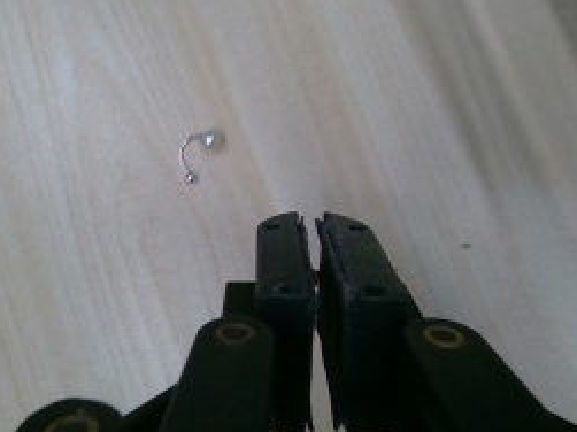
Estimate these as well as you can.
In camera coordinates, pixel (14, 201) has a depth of 14.2 centimeters.
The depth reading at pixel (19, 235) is 14.2 centimeters.
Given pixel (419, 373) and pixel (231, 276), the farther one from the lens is pixel (231, 276).
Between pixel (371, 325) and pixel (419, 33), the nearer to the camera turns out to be pixel (371, 325).
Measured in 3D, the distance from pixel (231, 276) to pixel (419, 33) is 8.6 centimeters.
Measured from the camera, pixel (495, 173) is 13.9 centimeters away.
